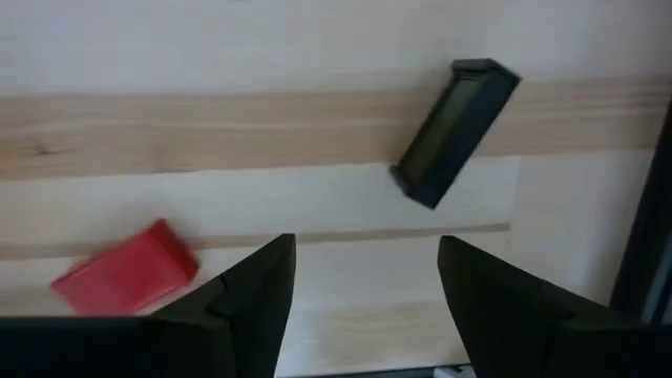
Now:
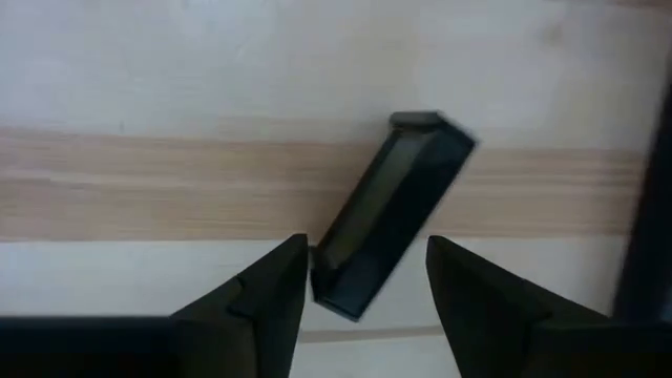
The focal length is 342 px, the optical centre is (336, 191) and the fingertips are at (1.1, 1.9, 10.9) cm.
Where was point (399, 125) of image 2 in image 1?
[459, 70]
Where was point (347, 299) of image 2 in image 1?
[425, 197]
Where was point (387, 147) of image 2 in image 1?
[450, 88]
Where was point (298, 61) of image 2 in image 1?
[381, 26]
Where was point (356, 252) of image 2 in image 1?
[429, 168]
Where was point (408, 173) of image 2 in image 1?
[466, 109]
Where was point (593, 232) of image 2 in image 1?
[622, 147]
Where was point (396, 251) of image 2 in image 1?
[456, 166]
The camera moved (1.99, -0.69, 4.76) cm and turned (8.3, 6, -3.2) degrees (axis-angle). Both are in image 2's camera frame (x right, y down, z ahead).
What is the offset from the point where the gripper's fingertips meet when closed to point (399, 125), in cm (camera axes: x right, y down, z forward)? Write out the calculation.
Same point in image 1: (459, 70)
Lens distortion: small
Without the rotation = (459, 70) rotated by (-8.3, -6, 3.2) degrees = (421, 132)
Disparity in x = 421 − 399 = 22 px
Pixels from centre = 421 − 336 = 85 px
Depth = (focal length × move right − pixels from centre × move ahead) / disparity = (342 × 1.99 − 85 × 4.76) / 22 = (680.58 − 404.6) / 22 = 275.98 / 22 = 12.5 cm
Right of the camera = (x − centre x) × depth / focal length = (399 − 336) × 12.5 / 342 = 2.3 cm
Down from the camera = (y − centre y) × depth / focal length = (125 − 191) × 12.5 / 342 = -2.4 cm
Offset = (right, down, depth) − fingertips = (2.3, -2.4, 12.5) − (1.1, 1.9, 10.9) = (1.2, -4.3, 1.6) cm
Would the fingertips close on that exact spot? no
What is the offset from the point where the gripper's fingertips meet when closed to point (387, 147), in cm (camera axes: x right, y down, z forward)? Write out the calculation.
Same point in image 1: (450, 88)
Lens distortion: small
Without the rotation = (450, 88) rotated by (-8.3, -6, 3.2) degrees = (412, 147)
Disparity in x = 412 − 387 = 25 px
Pixels from centre = 412 − 336 = 76 px
Depth = (focal length × move right − pixels from centre × move ahead) / disparity = (342 × 1.99 − 76 × 4.76) / 25 = (680.58 − 361.76) / 25 = 318.82 / 25 = 12.8 cm
Right of the camera = (x − centre x) × depth / focal length = (387 − 336) × 12.8 / 342 = 1.9 cm
Down from the camera = (y − centre y) × depth / focal length = (147 − 191) × 12.8 / 342 = -1.6 cm
Offset = (right, down, depth) − fingertips = (1.9, -1.6, 12.8) − (1.1, 1.9, 10.9) = (0.8, -3.5, 1.9) cm
Would the fingertips close on that exact spot? no
